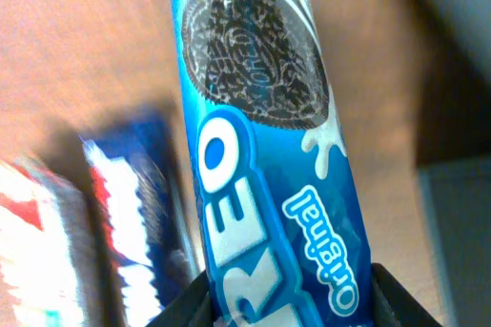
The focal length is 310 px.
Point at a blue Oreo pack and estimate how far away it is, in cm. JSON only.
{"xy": [287, 248], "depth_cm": 7.0}
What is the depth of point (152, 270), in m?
0.12
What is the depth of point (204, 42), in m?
0.08
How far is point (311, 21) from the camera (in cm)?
8.6
